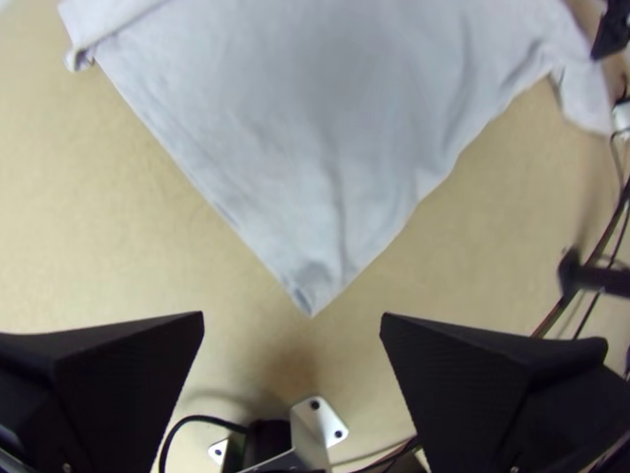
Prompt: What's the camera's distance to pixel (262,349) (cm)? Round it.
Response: Roughly 22 cm from the viewpoint.

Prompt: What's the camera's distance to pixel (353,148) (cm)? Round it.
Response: Roughly 22 cm from the viewpoint.

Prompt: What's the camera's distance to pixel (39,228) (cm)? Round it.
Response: Roughly 19 cm from the viewpoint.

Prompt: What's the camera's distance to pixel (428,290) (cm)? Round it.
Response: Roughly 23 cm from the viewpoint.

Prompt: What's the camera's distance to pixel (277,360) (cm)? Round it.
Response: Roughly 22 cm from the viewpoint.

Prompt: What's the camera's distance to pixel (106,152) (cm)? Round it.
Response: Roughly 20 cm from the viewpoint.

